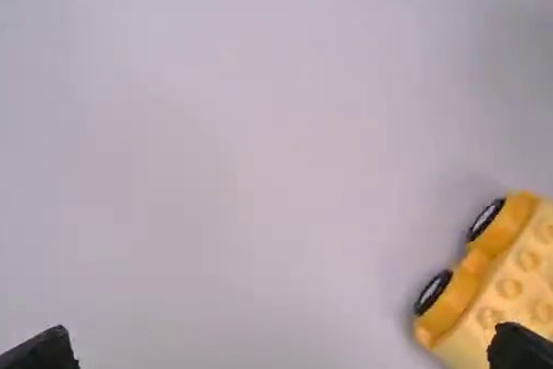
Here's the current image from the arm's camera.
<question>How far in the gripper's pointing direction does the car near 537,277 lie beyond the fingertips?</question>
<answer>8.1cm.</answer>
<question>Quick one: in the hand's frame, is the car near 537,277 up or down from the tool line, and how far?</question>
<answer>Down 4.2cm.</answer>
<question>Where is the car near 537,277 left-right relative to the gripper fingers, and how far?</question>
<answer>Right 11.1cm.</answer>
